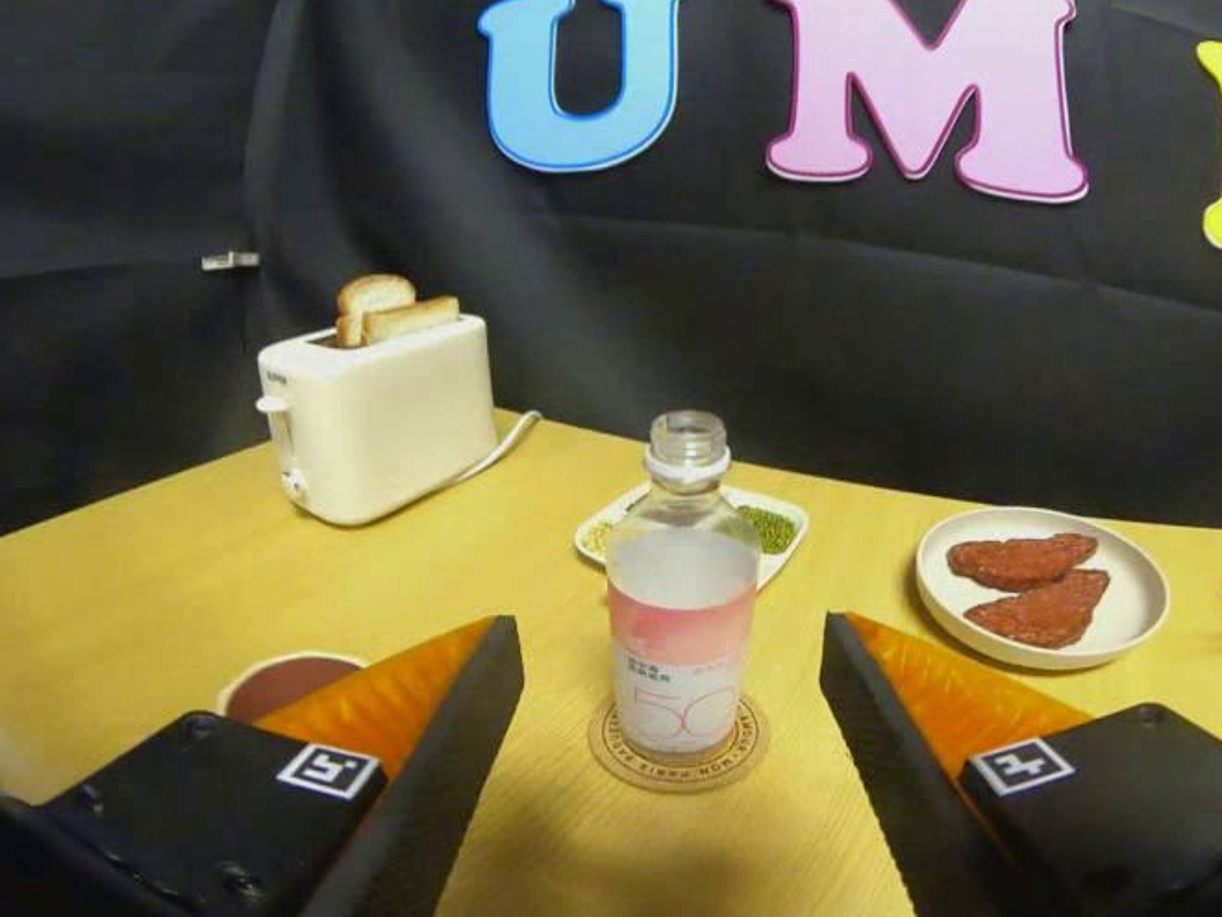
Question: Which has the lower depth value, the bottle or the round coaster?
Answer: The bottle

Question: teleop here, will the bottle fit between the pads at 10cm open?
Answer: Yes

